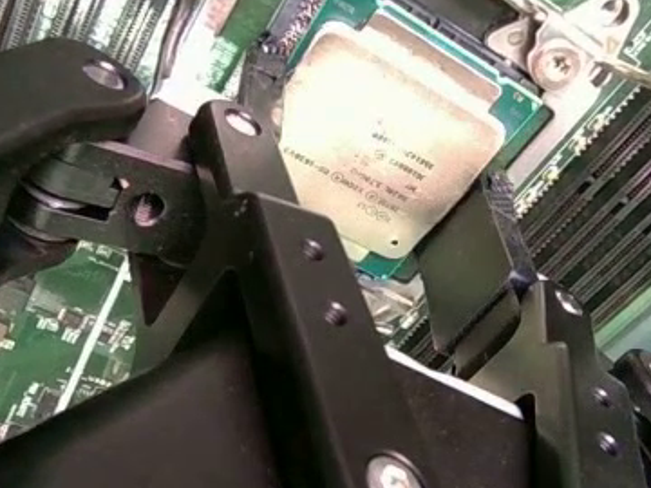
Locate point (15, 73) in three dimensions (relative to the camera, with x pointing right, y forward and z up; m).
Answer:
(-0.042, 0.098, 0.023)

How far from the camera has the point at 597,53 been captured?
136 mm

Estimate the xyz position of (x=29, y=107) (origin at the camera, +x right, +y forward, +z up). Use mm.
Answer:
(-38, 93, 18)

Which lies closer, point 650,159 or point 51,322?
point 650,159

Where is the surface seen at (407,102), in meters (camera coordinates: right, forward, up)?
(0.016, 0.140, 0.027)

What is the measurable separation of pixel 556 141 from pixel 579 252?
30 millimetres

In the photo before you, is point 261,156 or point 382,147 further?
point 382,147

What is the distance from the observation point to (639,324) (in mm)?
181

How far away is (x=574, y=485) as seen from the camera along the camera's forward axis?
81 millimetres

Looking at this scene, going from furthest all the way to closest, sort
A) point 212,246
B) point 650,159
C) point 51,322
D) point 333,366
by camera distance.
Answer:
point 51,322, point 650,159, point 212,246, point 333,366

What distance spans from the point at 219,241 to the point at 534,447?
0.051 meters

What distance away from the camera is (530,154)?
0.152 m

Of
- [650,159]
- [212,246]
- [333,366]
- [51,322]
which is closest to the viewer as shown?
[333,366]

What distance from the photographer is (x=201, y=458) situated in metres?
0.067

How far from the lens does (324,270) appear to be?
0.293 ft

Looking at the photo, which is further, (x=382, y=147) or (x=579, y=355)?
(x=382, y=147)

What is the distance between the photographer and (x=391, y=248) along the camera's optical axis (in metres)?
0.162

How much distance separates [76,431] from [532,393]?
6.5 cm

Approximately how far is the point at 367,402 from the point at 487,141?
0.084m

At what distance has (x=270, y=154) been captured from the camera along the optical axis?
11.4cm

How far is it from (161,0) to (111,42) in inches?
0.50

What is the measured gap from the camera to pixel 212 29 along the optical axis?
137 mm

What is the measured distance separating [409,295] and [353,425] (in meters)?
0.105
